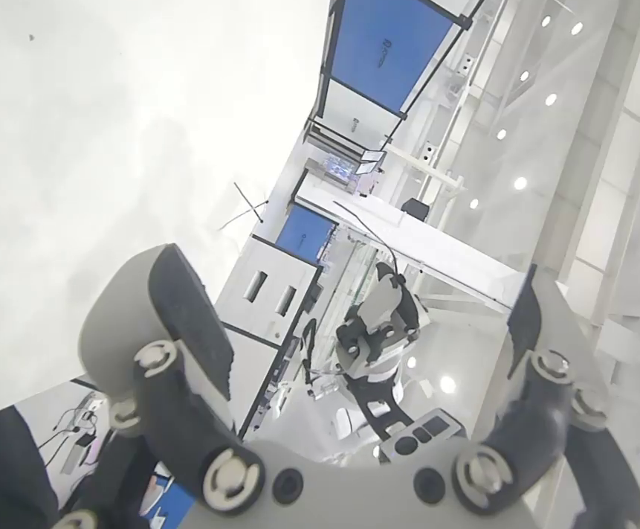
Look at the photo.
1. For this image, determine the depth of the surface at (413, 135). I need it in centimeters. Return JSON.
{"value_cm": 562}
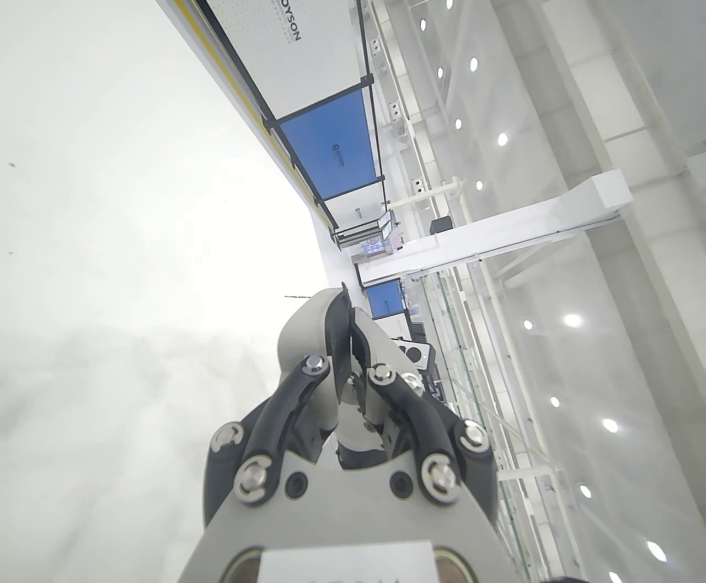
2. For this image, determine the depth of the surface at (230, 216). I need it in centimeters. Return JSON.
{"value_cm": 32}
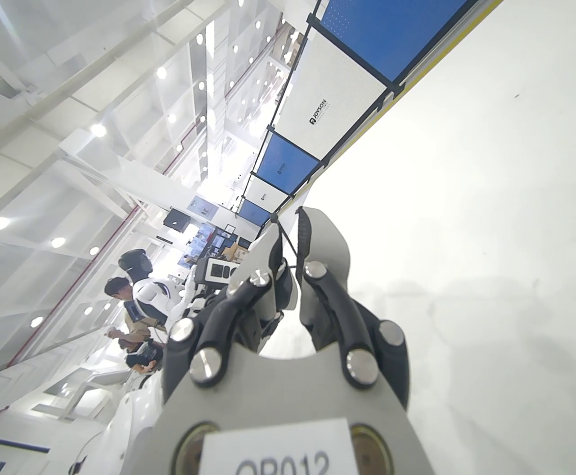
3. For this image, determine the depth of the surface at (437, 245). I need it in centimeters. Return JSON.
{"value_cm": 18}
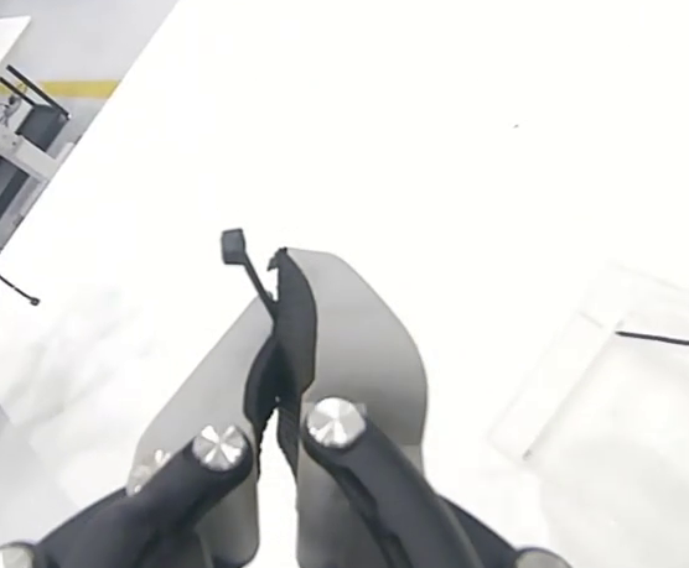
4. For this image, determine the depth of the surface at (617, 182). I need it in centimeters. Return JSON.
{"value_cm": 31}
